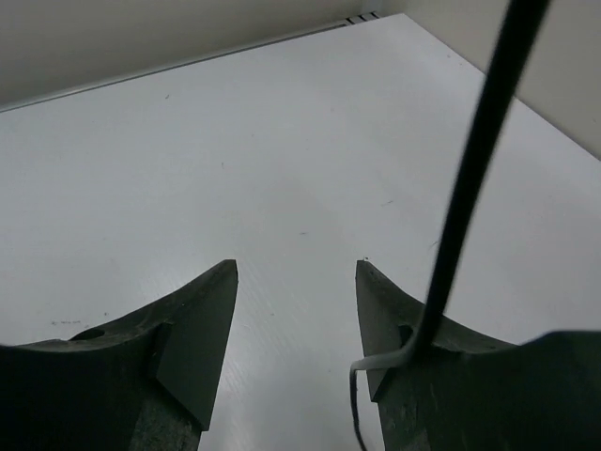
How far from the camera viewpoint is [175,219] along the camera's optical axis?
1.150 feet

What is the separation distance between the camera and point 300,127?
448mm

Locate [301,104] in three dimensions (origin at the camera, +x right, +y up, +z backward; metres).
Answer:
(-0.009, 0.151, -0.471)

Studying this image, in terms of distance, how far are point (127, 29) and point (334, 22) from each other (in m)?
0.35

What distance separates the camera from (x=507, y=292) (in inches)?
14.14

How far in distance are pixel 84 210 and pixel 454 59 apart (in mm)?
572

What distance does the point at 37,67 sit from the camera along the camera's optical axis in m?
0.42

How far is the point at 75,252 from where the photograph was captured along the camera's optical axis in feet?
1.04

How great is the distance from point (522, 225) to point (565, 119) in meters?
0.22

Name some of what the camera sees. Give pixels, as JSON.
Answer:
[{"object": "cable", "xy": [470, 188]}]

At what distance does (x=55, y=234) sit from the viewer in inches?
12.73

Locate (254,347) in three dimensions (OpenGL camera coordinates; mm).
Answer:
(-43, -100, -295)

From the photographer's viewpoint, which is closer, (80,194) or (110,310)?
(110,310)

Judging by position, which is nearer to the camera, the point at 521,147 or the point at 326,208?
the point at 326,208

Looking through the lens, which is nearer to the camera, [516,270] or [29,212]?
[29,212]

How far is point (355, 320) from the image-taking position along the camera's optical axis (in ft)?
1.05

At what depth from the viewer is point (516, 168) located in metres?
0.47

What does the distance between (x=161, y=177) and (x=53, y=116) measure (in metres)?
0.15
